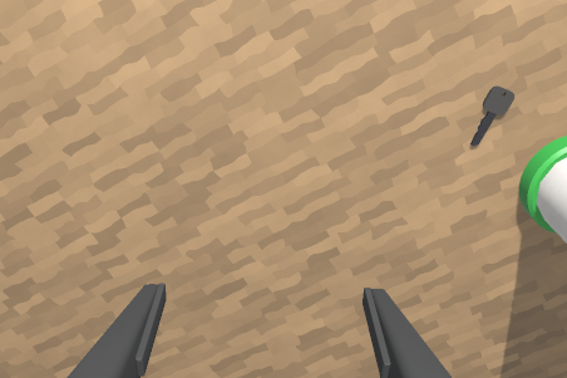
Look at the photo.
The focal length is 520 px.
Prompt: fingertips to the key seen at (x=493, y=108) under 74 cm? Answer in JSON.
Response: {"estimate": true}

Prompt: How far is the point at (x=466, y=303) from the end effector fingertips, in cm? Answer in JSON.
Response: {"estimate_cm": 43.5}

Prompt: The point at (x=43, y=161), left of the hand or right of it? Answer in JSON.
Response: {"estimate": "left"}

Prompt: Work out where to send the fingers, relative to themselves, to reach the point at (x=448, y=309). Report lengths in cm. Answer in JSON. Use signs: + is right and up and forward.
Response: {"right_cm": 18.0, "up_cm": -25.0, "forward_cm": 30.3}

